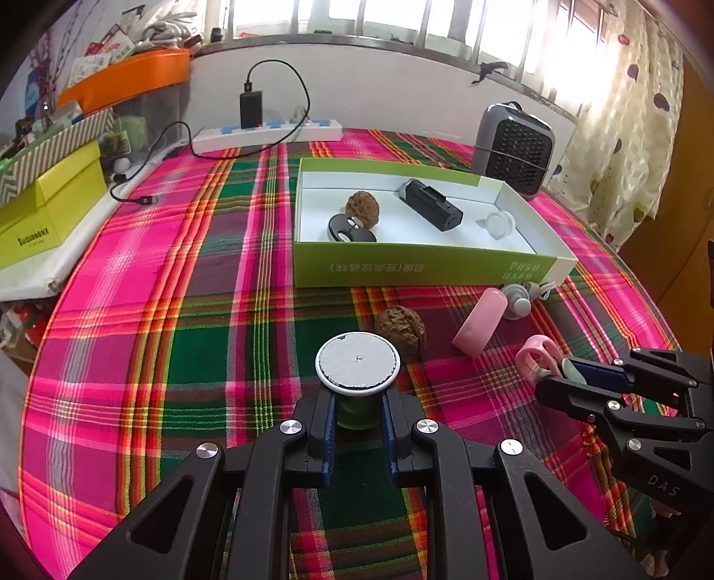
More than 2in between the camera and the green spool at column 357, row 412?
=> Yep.
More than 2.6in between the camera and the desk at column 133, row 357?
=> Yep.
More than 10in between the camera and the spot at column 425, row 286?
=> Nope.
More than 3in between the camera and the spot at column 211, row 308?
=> Yep.
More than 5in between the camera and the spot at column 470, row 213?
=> Yep.
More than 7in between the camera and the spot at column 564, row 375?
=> Nope.
